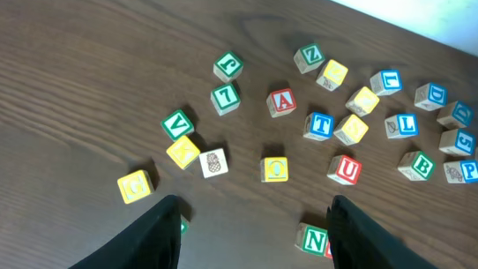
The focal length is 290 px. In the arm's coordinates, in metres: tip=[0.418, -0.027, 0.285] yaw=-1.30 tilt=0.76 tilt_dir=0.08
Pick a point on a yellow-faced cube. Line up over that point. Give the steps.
Yellow-faced cube: pixel (351, 129)
Spot straight below the gripper: (210, 199)
Error right in the picture ≈ 0.187 m
Error up in the picture ≈ 0.093 m
Picture right, in the arm's axes = (cos(yaw), sin(yaw)) = (cos(-1.30), sin(-1.30)) = (0.267, -0.964)
Picture up, in the arm's axes = (-sin(yaw), cos(yaw)) = (0.964, 0.267)
Move = error right × picture right + error up × picture up = 0.187 × (0.267, -0.964) + 0.093 × (0.964, 0.267) = (0.140, -0.155) m
New position = tip + move = (0.418, -0.027) + (0.140, -0.155) = (0.558, -0.182) m
Length of the move = √(0.140² + (-0.155)²) = 0.209 m
Lined up to begin with (within 0.02 m)? 0.209 ≥ 0.02, so no
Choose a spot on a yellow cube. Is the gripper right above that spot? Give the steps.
Yellow cube: pixel (182, 151)
Spot straight below the gripper: (210, 199)
Error right in the picture ≈ -0.036 m
Error up in the picture ≈ 0.057 m
Picture right, in the arm's axes = (cos(yaw), sin(yaw)) = (cos(-1.30), sin(-1.30)) = (0.267, -0.964)
Picture up, in the arm's axes = (-sin(yaw), cos(yaw)) = (0.964, 0.267)
Move = error right × picture right + error up × picture up = -0.036 × (0.267, -0.964) + 0.057 × (0.964, 0.267) = (0.045, 0.050) m
New position = tip + move = (0.418, -0.027) + (0.045, 0.050) = (0.463, 0.023) m
Length of the move = √(0.045² + 0.050²) = 0.067 m
Lined up (within 0.02 m)? 0.067 ≥ 0.02, so no
